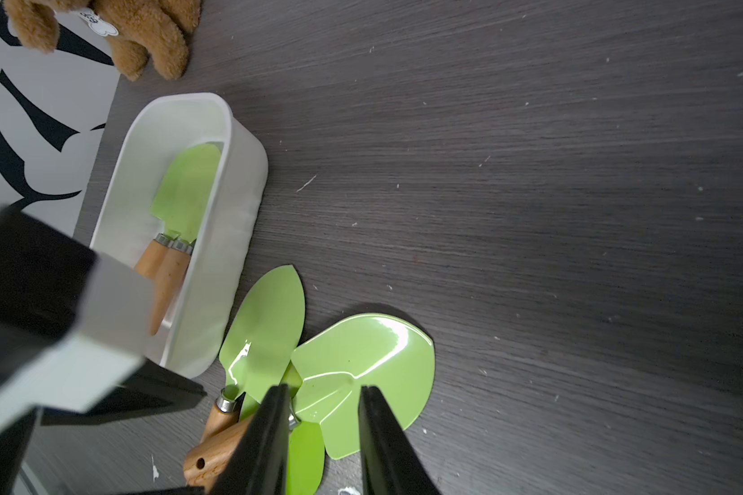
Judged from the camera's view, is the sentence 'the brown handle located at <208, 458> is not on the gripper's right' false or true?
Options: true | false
true
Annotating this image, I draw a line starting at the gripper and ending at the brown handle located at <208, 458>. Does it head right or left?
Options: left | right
left
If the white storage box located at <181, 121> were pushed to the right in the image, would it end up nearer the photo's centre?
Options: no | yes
yes
